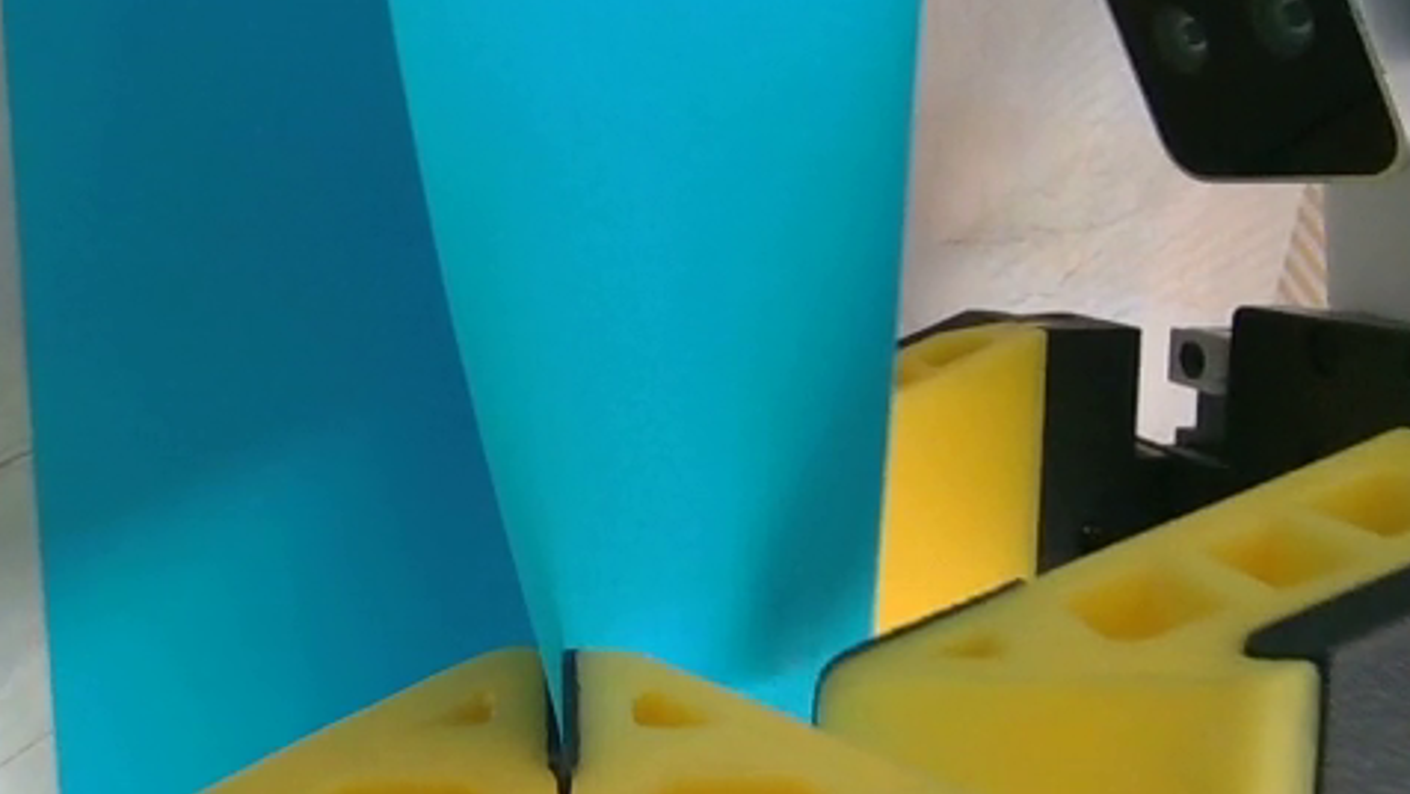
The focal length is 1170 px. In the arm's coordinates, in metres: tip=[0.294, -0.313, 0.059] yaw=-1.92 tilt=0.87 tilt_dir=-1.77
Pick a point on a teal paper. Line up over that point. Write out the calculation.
Teal paper: at (271, 546)
Spot straight below the gripper: (294, 562)
Offset right in the image ≈ -0.002 m
Offset up in the image ≈ 0.002 m
Image right, in the arm's axes = (cos(yaw), sin(yaw)) = (cos(-1.92), sin(-1.92)) = (-0.342, -0.940)
Image up, in the arm's axes = (-sin(yaw), cos(yaw)) = (0.940, -0.342)
Move = offset right * image right + offset up * image up = -0.002 * (-0.342, -0.940) + 0.002 * (0.940, -0.342) = (0.003, 0.001) m
Target = tip + move = (0.294, -0.313) + (0.003, 0.001) = (0.297, -0.312) m
Distance to move = sqrt(0.003^2 + 0.001^2) = 0.003 m
Lined up already (within 0.02 m)? 0.003 < 0.02, so yes
